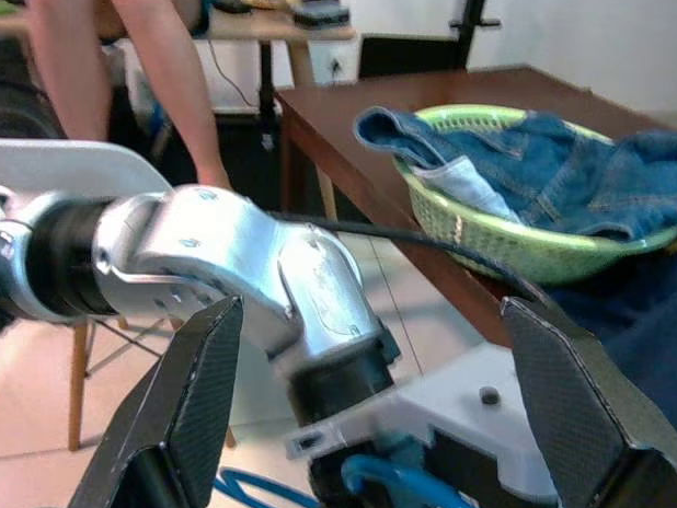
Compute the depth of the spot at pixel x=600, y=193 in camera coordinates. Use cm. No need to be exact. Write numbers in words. Forty-five centimetres.
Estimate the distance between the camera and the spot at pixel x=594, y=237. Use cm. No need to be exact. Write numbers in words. Thirty-six centimetres.
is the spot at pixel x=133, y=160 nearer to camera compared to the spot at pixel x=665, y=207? No.
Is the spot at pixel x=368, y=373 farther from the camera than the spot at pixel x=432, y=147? No.
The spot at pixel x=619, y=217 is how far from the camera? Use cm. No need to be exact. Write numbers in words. Thirty-five centimetres.
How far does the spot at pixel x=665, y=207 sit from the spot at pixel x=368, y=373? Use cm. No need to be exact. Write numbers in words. Thirty-one centimetres.
